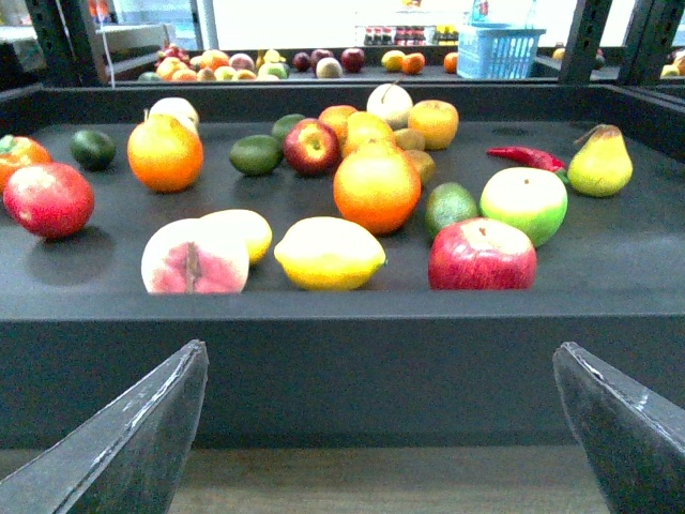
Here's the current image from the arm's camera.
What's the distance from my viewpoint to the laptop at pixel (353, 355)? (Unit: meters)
no laptop visible
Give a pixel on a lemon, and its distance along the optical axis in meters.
(329, 253), 0.329 m
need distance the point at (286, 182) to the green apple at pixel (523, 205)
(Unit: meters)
approximately 0.322 m
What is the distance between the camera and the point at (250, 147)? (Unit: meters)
approximately 0.603 m
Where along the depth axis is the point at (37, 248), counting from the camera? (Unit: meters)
approximately 0.436 m
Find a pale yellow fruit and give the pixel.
(246, 227)
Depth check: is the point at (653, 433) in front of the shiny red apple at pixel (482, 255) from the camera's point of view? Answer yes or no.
yes
